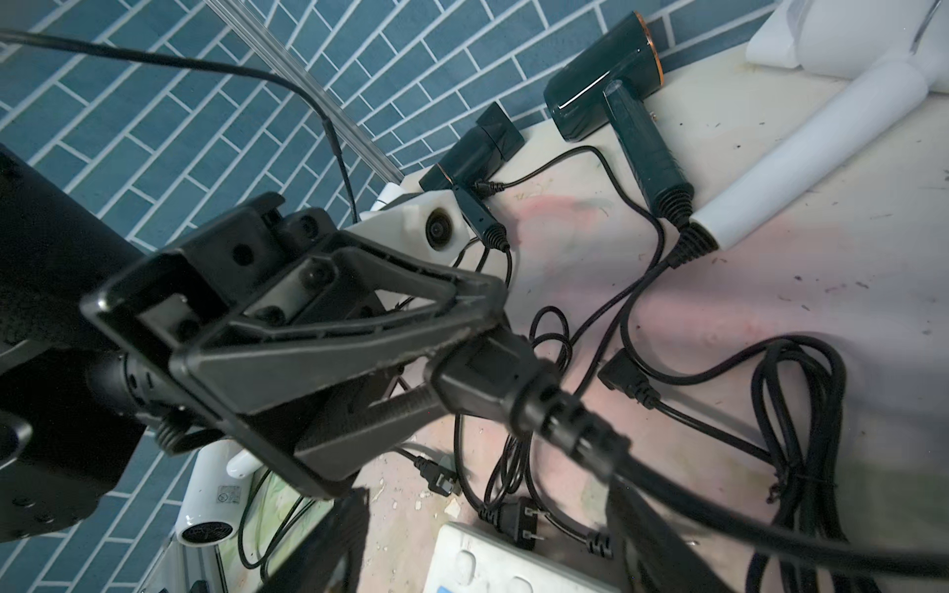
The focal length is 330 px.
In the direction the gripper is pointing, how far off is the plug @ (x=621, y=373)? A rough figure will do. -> 12 cm.
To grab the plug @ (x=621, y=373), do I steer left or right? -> Right.
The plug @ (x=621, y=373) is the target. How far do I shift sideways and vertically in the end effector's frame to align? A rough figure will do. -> 10 cm right and 5 cm down.
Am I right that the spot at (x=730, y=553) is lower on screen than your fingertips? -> Yes.
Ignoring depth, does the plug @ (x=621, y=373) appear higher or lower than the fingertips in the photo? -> Higher.
